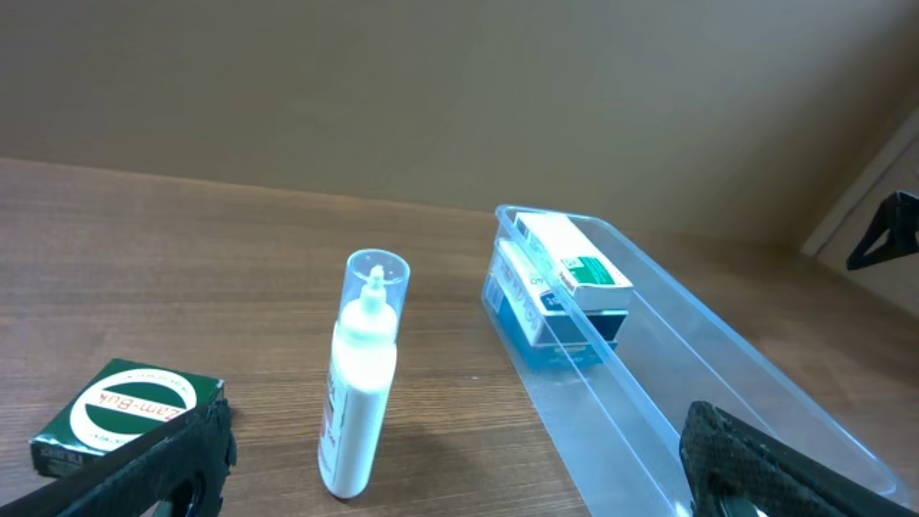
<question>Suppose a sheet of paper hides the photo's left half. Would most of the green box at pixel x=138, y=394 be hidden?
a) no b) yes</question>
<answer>b</answer>
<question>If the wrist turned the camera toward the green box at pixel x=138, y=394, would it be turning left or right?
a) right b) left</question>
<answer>b</answer>
